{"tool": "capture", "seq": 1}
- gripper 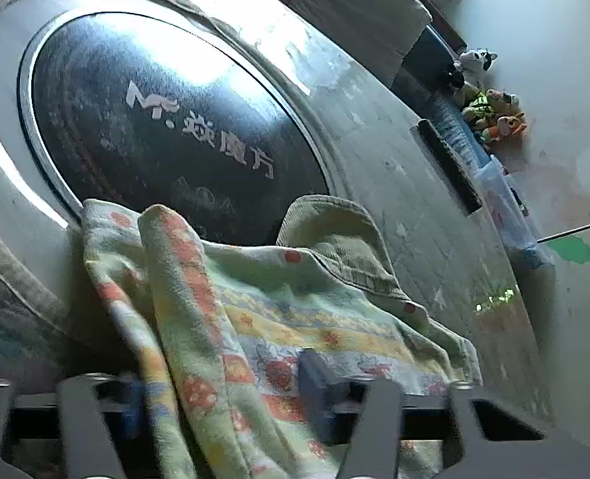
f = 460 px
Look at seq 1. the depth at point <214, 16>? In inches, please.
The camera is 15.0 in from point <214, 16>.
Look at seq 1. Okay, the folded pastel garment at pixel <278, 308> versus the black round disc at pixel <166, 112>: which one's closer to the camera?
The folded pastel garment is closer.
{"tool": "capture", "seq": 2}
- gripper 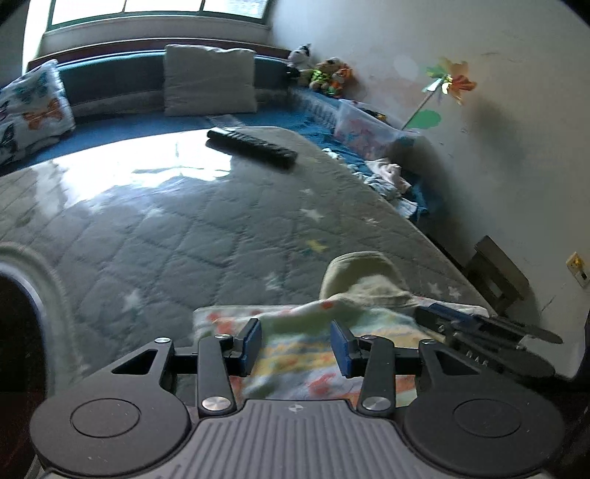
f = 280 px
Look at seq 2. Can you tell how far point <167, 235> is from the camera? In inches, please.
Approximately 10.4 in.
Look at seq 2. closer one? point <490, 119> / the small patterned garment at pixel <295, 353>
Going with the small patterned garment at pixel <295, 353>.
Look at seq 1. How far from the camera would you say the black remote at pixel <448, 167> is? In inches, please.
It's roughly 27.2 in from the lens.
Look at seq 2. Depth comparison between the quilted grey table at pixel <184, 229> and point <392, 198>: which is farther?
Point <392, 198>.
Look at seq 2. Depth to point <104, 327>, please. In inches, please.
I'd estimate 6.9 in.
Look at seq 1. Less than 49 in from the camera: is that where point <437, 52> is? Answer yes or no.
No
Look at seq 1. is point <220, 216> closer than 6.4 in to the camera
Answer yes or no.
No
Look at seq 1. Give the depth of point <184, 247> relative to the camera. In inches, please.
Point <184, 247> sits about 6.5 in away.
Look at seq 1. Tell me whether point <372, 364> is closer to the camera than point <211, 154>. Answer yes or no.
Yes
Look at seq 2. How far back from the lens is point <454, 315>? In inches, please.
It's 8.6 in away.
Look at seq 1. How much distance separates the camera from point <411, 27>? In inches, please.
Point <411, 27> sits about 73.0 in away.
